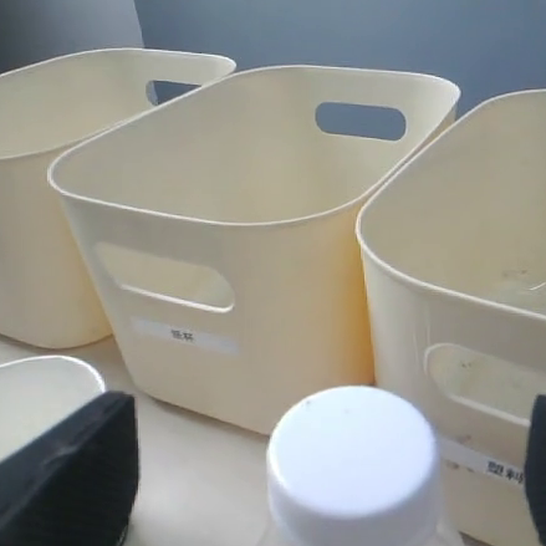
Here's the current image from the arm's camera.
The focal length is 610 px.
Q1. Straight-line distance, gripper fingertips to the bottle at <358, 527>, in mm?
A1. 22

